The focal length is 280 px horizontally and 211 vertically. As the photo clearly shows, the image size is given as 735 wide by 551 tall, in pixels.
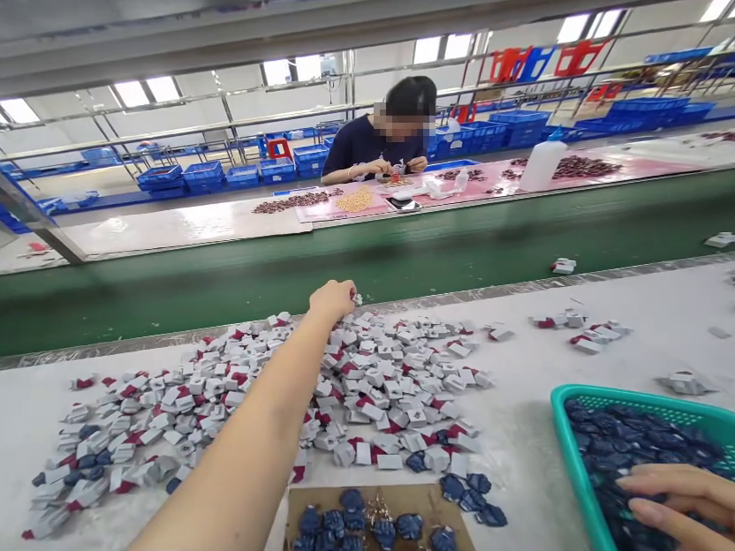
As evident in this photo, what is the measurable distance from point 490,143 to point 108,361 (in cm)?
492.9

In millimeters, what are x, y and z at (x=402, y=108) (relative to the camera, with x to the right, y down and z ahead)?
(96, -696, 959)

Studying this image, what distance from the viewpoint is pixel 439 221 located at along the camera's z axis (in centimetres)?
84.0

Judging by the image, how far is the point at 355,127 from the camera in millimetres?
1146

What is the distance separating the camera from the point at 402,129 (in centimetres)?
115.4

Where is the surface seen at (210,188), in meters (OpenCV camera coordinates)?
(-2.028, -1.513, 3.357)

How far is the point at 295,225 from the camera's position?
815mm

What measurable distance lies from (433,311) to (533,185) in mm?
736

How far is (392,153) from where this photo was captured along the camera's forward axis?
122.9 centimetres

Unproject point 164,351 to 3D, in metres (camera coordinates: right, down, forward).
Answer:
(-0.334, 0.170, 0.397)

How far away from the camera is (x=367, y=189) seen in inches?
42.50

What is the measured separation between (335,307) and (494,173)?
1.05m

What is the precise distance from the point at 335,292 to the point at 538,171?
0.86 metres

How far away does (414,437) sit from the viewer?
30.2cm

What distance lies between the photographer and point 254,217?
0.88 meters

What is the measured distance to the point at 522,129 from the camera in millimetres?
4189

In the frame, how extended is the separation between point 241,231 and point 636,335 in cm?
83.4
